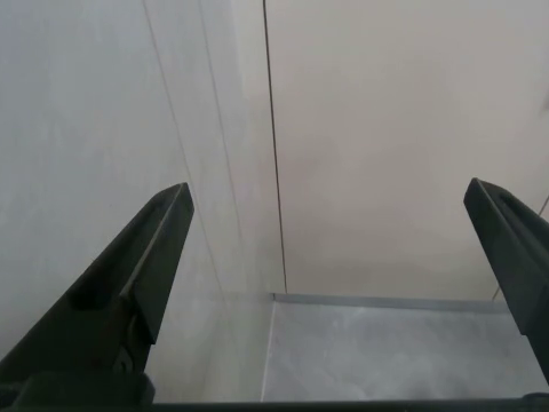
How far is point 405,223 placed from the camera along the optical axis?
1.899ft

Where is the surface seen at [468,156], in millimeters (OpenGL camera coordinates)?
(262, 67, -484)

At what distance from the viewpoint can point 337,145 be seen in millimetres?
500

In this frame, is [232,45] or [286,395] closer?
[232,45]

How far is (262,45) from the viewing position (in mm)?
426

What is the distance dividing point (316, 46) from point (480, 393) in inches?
27.03

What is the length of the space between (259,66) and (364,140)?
0.536ft

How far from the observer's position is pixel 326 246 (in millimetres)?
635

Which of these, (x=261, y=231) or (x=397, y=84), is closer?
(x=397, y=84)

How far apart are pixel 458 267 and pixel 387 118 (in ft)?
1.088

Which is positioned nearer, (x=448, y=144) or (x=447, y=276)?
(x=448, y=144)

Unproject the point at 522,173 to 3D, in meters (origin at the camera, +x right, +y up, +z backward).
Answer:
(0.344, 0.045, -0.490)

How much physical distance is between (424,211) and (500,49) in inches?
9.69

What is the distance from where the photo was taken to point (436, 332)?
0.746 meters

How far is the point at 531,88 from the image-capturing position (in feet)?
1.355

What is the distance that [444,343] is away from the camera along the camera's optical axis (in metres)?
0.729

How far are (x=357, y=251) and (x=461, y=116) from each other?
11.10 inches

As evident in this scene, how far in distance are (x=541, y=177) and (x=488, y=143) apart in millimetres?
105

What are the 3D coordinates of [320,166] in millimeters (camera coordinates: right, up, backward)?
(66, 56, -526)

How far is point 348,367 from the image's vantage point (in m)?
0.711

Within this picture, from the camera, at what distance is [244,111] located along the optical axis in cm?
47.4
